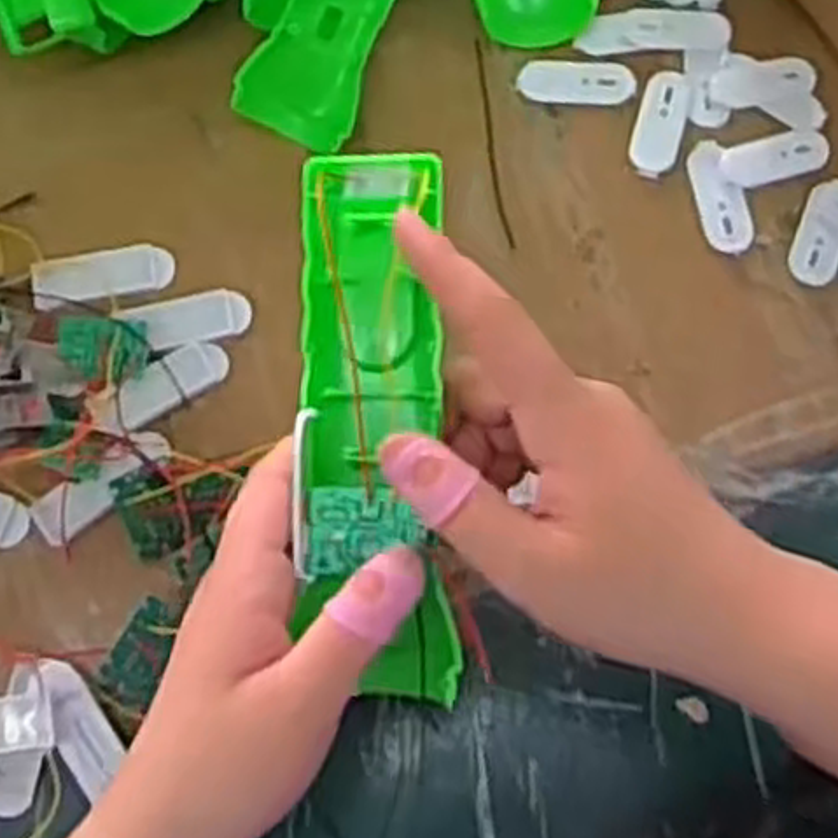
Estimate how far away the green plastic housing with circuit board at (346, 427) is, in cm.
37.9
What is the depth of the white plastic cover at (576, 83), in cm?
55.7
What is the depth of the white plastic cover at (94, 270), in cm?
53.8
